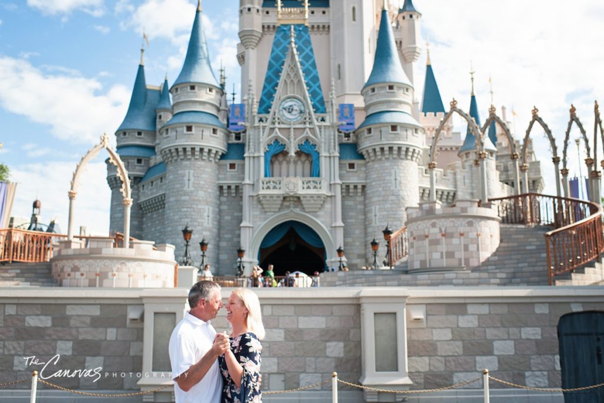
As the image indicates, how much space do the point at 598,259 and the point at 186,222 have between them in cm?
1909

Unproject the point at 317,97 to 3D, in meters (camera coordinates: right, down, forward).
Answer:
(0.76, -5.22, 32.75)

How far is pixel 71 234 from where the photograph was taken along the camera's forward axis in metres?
17.3

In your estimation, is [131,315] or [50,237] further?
[50,237]

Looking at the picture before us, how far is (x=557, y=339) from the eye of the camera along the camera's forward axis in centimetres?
873

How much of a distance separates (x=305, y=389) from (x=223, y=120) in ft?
90.8

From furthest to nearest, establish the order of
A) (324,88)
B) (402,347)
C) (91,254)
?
1. (324,88)
2. (91,254)
3. (402,347)

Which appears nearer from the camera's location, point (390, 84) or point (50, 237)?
point (50, 237)

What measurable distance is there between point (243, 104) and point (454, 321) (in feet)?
84.2

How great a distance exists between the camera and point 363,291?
27.8ft

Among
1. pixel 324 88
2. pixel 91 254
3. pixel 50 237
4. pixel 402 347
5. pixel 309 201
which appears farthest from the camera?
pixel 324 88

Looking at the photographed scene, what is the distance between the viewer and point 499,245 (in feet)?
52.7

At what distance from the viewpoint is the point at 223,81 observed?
139ft

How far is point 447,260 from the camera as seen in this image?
15.5m

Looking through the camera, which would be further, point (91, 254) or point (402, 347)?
point (91, 254)

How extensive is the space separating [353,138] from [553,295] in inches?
925

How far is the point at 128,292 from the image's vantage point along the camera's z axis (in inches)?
340

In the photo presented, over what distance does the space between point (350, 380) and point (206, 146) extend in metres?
22.4

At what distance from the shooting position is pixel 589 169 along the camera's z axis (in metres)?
16.6

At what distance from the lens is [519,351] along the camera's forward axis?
8.70 meters

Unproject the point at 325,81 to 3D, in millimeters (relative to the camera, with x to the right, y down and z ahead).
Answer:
(1254, -6446, 35062)

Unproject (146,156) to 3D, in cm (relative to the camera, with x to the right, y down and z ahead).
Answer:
(-830, -239, 3478)

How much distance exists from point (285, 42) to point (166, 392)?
28.1m
